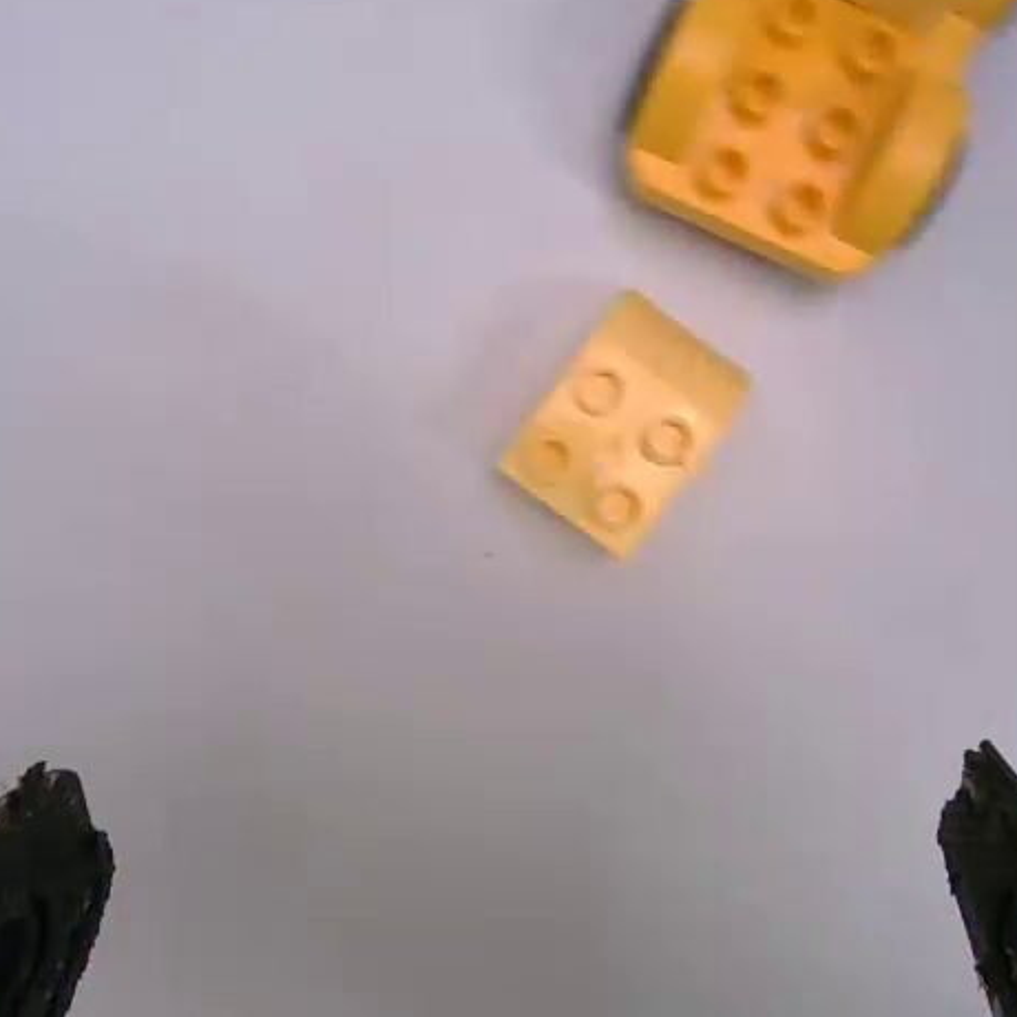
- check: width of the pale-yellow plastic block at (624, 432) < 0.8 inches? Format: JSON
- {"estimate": false}
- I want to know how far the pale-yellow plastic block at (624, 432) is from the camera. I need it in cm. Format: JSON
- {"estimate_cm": 17}
